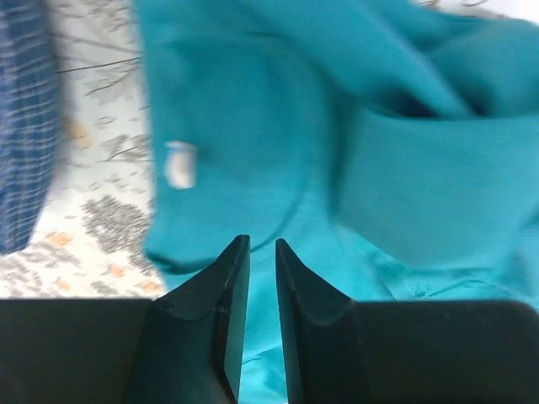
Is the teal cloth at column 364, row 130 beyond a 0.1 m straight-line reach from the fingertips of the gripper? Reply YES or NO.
NO.

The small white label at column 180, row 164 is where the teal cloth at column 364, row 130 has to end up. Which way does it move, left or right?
left

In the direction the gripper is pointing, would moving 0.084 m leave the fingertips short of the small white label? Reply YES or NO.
NO.

